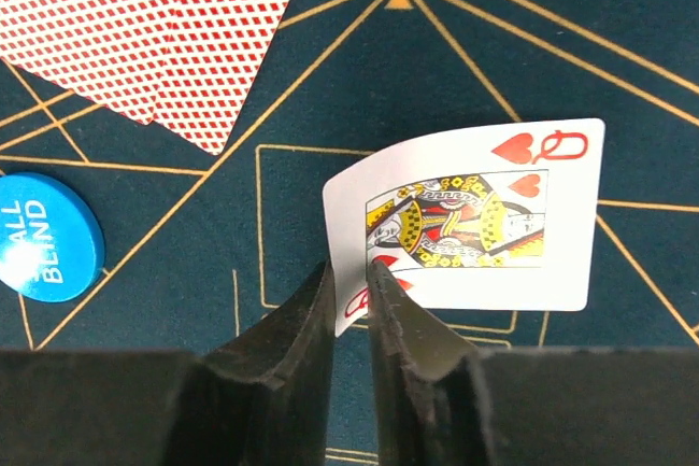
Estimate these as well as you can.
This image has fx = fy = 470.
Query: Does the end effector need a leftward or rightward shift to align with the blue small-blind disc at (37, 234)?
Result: left
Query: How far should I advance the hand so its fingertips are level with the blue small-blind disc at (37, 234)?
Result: 0.8 inches
